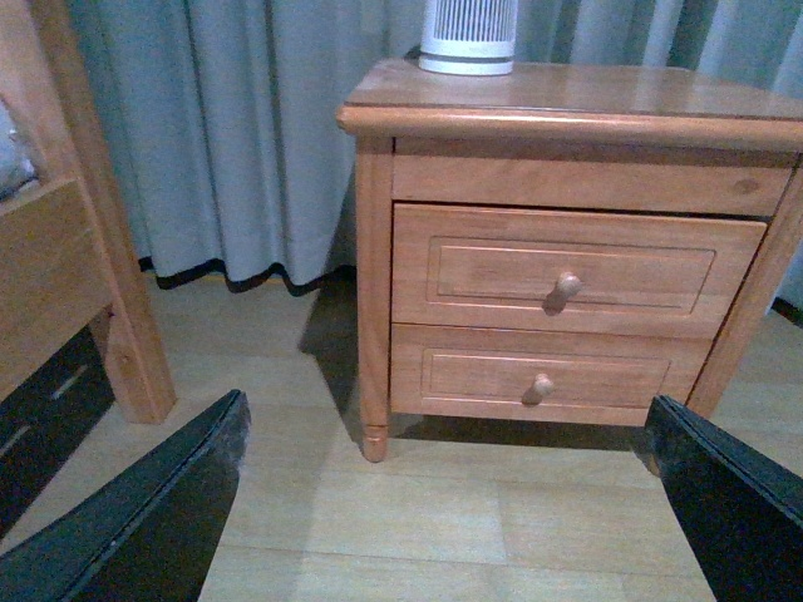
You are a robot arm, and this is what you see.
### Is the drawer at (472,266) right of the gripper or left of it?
right

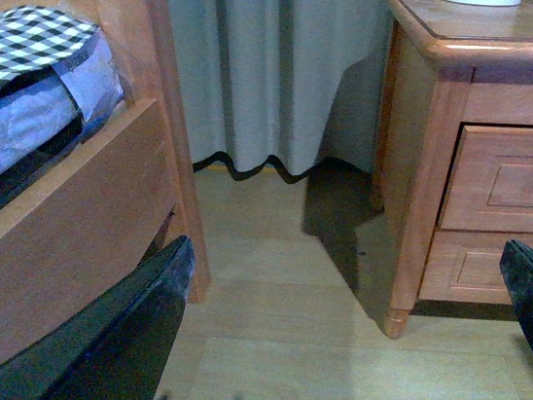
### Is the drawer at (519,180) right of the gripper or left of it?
right

